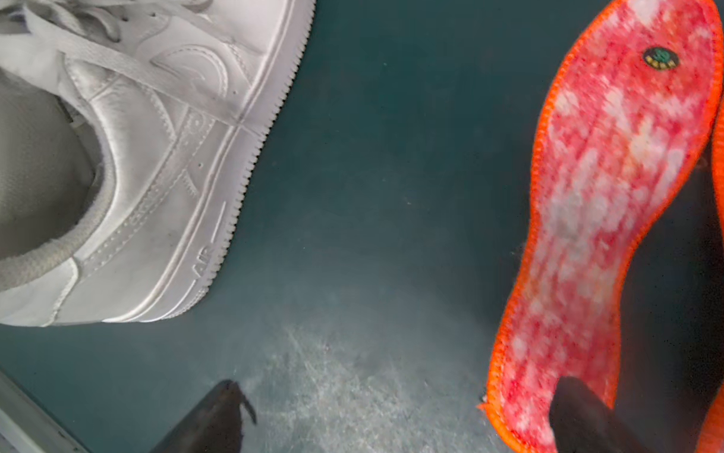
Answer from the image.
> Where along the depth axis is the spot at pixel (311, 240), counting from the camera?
25.0 cm
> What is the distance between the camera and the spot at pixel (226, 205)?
25.2 cm
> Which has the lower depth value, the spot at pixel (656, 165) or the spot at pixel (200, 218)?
the spot at pixel (656, 165)
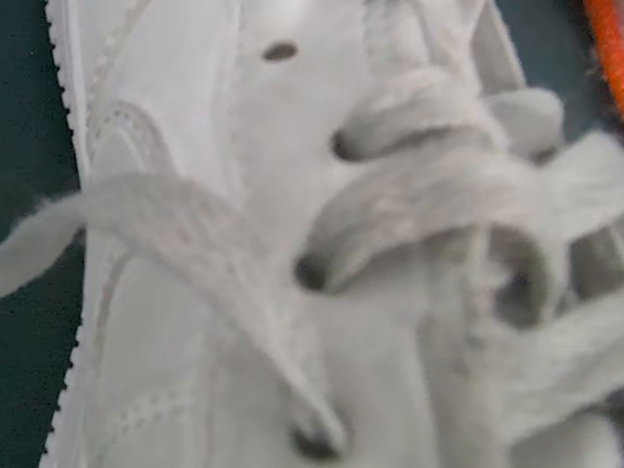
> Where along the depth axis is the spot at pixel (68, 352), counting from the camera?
14.9 cm
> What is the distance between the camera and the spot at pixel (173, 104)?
9.0 cm
